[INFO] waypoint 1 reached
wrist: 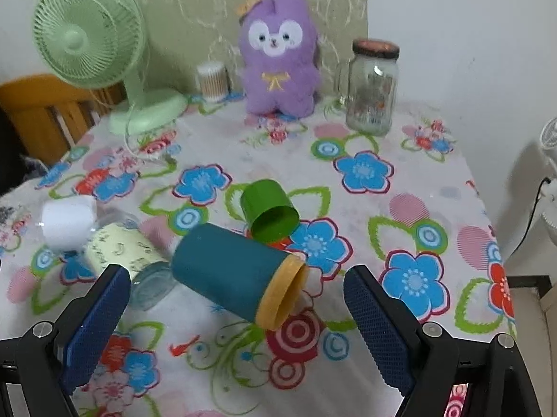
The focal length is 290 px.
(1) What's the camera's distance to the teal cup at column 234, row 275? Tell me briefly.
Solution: Maybe 221mm.
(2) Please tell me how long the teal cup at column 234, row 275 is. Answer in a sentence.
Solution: That's around 115mm.
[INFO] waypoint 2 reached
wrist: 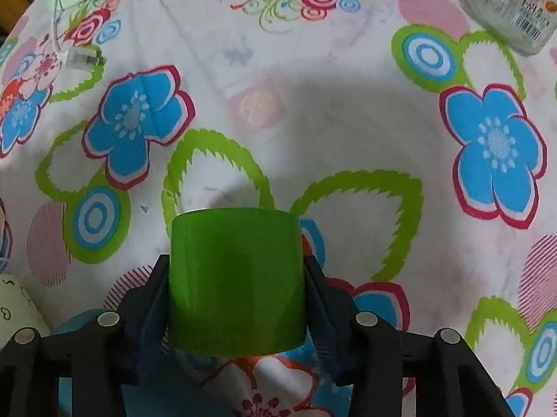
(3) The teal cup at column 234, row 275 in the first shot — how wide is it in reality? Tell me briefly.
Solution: Looks like 63mm.
